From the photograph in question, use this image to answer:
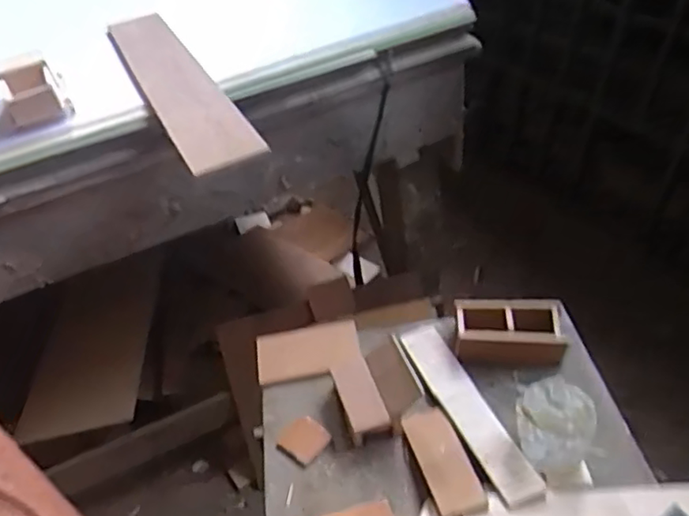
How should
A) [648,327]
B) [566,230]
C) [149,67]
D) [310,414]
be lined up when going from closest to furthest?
[310,414] < [149,67] < [648,327] < [566,230]

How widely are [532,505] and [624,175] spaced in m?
1.297

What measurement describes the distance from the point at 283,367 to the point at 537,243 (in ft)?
3.570

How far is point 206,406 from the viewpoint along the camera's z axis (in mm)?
1154

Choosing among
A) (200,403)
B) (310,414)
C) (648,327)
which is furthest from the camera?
(648,327)

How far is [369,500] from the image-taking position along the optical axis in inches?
21.17

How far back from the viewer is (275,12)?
5.149 ft

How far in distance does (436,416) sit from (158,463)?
805 millimetres

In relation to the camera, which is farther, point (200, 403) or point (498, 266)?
point (498, 266)

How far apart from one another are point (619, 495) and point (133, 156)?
621 millimetres

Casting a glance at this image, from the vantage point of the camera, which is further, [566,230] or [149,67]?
[566,230]

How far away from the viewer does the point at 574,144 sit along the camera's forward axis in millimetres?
1647

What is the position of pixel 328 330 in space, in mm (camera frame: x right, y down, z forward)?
(-18, 82, 682)

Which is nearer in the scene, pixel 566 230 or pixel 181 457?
pixel 181 457

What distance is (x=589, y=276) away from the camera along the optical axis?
1497 millimetres

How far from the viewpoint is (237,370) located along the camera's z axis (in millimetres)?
1132

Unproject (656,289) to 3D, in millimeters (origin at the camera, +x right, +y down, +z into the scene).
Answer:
(723, 72, 1412)

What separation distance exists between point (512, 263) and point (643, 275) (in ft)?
0.995

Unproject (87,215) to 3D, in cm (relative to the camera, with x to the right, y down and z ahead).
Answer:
(-33.7, -5.6, 79.8)

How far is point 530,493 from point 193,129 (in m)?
0.527

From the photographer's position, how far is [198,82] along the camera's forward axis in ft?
2.539

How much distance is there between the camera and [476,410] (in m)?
0.597

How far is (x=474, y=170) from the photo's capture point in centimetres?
171.3
